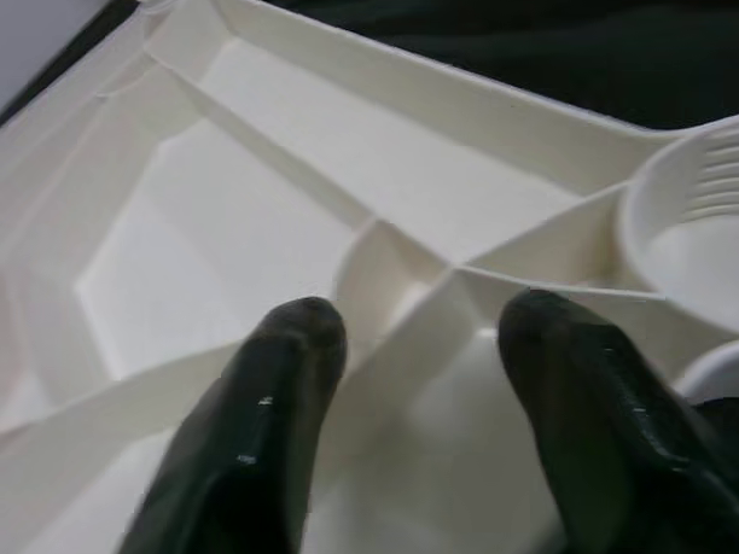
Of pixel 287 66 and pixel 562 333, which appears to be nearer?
pixel 562 333

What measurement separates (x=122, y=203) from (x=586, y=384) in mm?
242

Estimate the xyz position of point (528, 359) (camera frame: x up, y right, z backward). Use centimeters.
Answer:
(-1.4, 2.7, -8.1)

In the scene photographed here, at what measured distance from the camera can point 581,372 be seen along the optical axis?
0.218ft

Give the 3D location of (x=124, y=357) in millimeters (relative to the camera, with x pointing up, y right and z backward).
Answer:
(-31, -93, -187)

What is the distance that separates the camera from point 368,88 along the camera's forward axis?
209mm

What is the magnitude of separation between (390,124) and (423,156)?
0.03 meters

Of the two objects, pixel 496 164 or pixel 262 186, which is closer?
pixel 496 164

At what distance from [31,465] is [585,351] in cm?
16.5

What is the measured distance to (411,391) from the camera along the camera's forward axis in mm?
126

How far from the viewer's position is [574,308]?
8.5cm

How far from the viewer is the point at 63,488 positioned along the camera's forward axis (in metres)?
0.15

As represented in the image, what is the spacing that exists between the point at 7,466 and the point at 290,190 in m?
0.14

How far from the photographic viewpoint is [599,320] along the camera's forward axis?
0.254ft

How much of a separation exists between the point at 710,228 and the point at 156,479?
0.13 m

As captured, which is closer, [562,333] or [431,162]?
[562,333]

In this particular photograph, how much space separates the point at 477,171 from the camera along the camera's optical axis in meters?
0.16

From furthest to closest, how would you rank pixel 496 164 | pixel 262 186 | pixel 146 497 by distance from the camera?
1. pixel 262 186
2. pixel 496 164
3. pixel 146 497

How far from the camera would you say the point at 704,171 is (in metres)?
0.12

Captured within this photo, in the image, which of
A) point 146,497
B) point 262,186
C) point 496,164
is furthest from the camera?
point 262,186

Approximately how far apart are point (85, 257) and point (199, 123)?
0.300ft

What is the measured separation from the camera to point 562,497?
7.5 centimetres

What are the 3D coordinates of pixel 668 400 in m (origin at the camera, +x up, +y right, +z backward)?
(-0.016, 0.038, -0.061)
